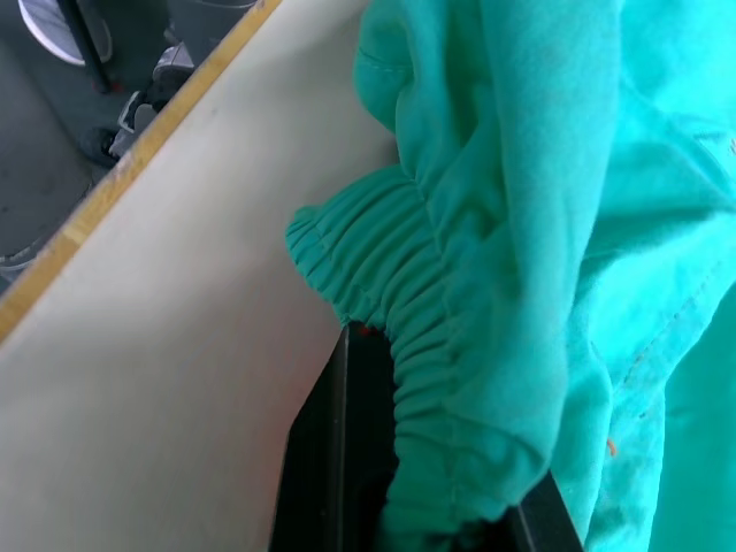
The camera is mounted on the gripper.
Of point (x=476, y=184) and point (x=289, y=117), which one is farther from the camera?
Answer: It would be point (x=289, y=117).
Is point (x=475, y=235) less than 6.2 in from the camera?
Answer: Yes.
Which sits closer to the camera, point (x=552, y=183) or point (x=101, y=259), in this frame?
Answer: Point (x=552, y=183), it seems.
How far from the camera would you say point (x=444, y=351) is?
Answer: Around 2.5 in.
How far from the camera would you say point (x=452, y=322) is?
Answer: I'd say 2.6 in.
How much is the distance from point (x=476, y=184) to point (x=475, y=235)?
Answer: Estimated: 0.3 in.
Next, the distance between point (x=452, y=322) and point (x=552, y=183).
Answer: roughly 0.9 in
